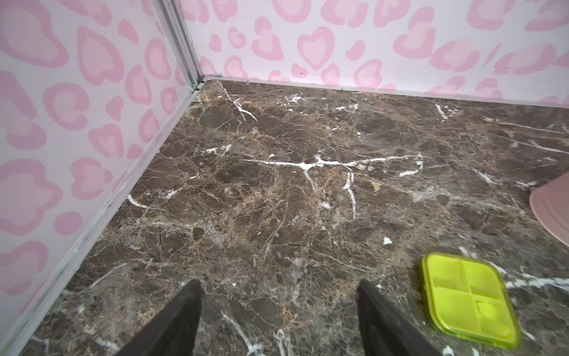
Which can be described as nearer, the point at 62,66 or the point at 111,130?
the point at 62,66

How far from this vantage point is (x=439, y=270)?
0.206 m

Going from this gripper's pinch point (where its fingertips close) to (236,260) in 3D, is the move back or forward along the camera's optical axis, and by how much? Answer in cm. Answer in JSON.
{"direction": "forward", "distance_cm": 14.4}

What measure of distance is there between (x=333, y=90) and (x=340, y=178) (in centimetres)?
20.6

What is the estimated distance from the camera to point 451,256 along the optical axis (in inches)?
8.31

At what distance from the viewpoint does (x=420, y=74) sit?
1.289 ft

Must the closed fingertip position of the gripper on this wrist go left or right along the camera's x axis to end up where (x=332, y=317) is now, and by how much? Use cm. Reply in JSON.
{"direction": "right", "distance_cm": 5.6}

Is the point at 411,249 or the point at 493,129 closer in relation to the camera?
the point at 411,249

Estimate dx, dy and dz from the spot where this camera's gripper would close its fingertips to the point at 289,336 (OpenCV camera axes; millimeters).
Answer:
(12, 97, 102)

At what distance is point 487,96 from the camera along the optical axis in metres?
0.395

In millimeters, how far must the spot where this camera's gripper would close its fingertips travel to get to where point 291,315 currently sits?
140

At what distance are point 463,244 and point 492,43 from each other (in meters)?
0.336

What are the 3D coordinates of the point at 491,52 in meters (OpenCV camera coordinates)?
(0.371, -0.203, 0.345)

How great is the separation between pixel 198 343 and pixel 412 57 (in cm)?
52.7

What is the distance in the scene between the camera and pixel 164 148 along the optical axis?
1.141ft

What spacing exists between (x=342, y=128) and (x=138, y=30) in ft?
1.317

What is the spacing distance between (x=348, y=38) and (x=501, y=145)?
30.1 centimetres

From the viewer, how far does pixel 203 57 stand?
0.472 metres

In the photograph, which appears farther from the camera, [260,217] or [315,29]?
[315,29]

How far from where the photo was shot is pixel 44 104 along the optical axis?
0.253 metres

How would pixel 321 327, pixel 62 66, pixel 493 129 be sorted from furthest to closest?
pixel 493 129 > pixel 62 66 > pixel 321 327

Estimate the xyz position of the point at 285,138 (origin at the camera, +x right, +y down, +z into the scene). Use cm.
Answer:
(1.4, -6.3, 34.5)

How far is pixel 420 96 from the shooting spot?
386mm

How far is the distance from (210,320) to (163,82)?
1.438 ft

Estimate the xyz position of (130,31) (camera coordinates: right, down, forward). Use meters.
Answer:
(-0.255, -0.238, 0.345)

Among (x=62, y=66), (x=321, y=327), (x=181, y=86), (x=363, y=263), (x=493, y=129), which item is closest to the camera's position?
(x=321, y=327)

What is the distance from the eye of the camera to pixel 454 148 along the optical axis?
0.313 metres
